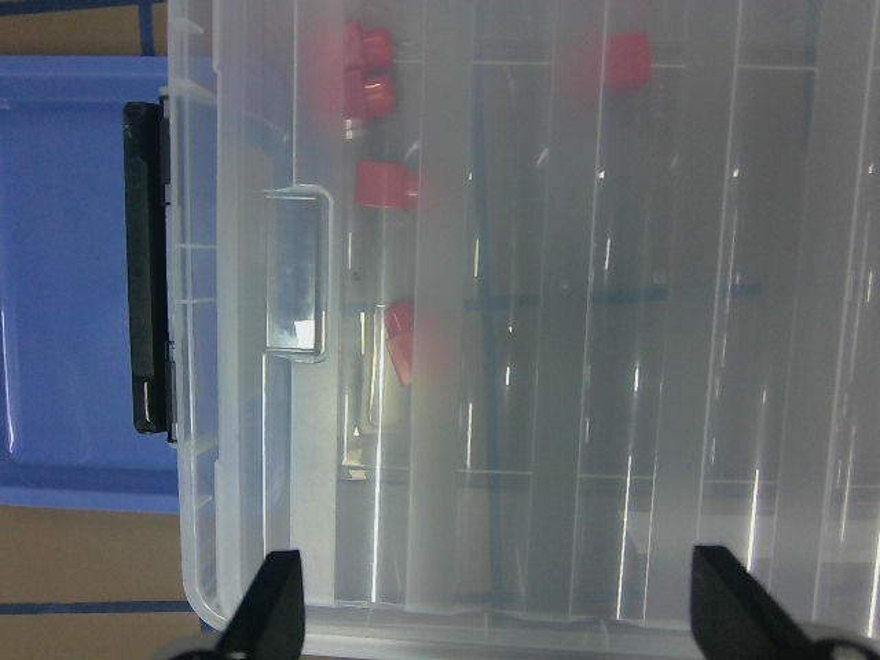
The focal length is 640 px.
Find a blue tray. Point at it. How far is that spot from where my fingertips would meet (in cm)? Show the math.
Where the fingertips would meet: pixel (493, 561), depth: about 16.0 cm
Blue tray: pixel (72, 447), depth: about 49.7 cm
Forward = object depth - fingertip depth = 49.7 - 16.0 = 33.7 cm
Right of the fingertips: about -30.2 cm
Down from the fingertips: about 3.2 cm
Distance = sqrt(forward^2 + right^2 + down^2) = sqrt(33.7^2 + (-30.2)^2 + 3.2^2) = 45.4 cm
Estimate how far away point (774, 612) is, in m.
0.112
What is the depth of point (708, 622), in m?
0.136
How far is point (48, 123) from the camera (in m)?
0.469
